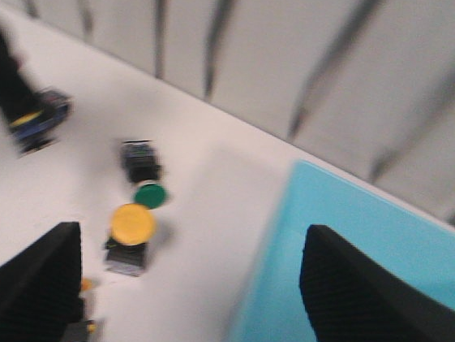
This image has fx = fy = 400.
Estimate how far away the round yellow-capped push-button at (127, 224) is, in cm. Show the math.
Actual size ≈ 3.8 cm
Endpoints: (110, 226), (155, 222)
Size in the image = √((155 - 110)² + (226 - 222)²) = 45 px
Distance = focal length × actual size / size in the image = 400 × 3.8 / 45 = 33.8 cm
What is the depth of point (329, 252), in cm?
9.8
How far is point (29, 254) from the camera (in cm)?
9.0
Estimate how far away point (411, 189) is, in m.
0.518
